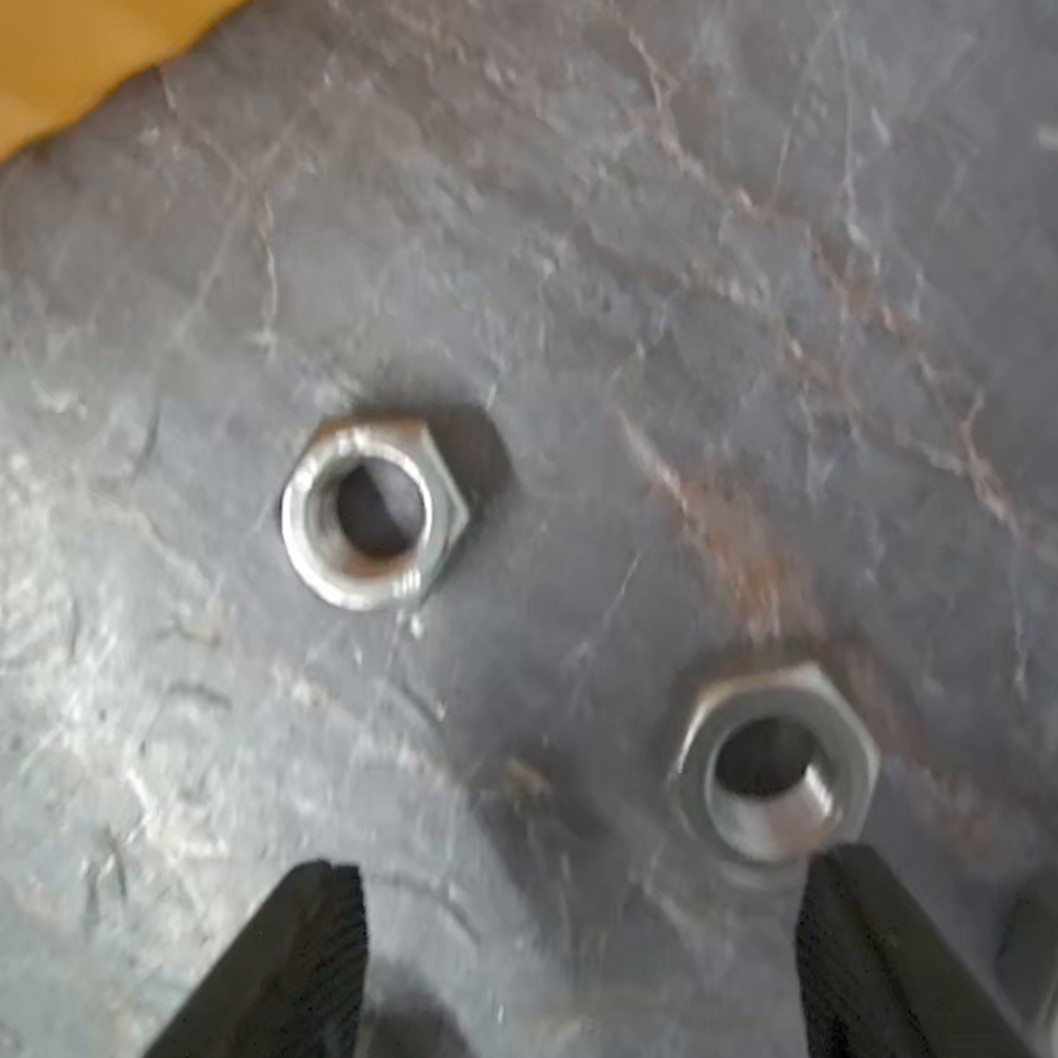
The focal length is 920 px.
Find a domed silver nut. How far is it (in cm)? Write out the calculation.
Position in the image: (378, 516)
Edges: (325, 425), (415, 604)
Span in the image = √((415 - 325)² + (604 - 425)²) = 200 px
True span ≈ 2.4 cm
Distance = focal length × true span / span in the image = 920 × 2.4 / 200 = 11.0 cm
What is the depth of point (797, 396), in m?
0.12
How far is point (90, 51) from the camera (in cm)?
10.5
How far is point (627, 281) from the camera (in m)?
0.12
